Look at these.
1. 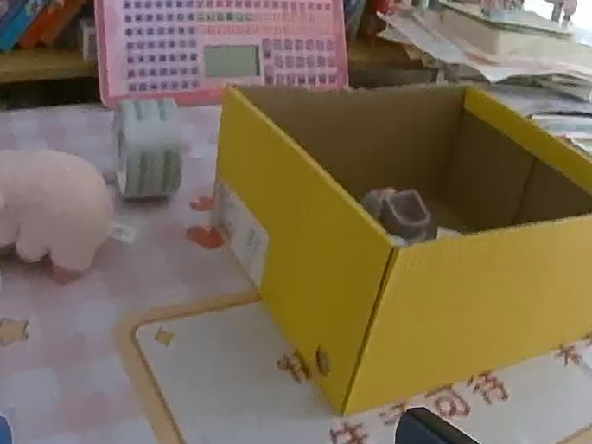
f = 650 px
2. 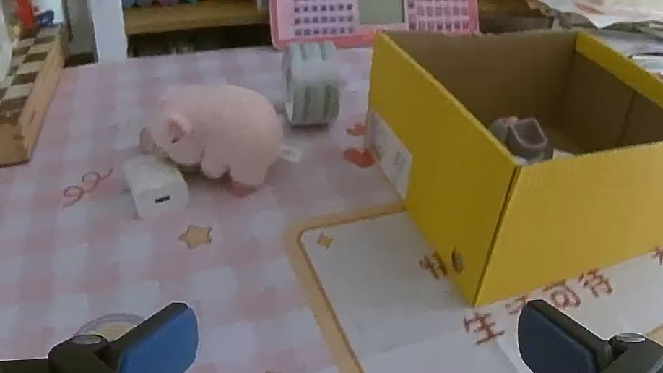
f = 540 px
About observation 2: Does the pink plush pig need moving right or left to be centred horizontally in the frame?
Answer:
Right
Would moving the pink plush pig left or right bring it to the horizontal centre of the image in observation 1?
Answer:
Right
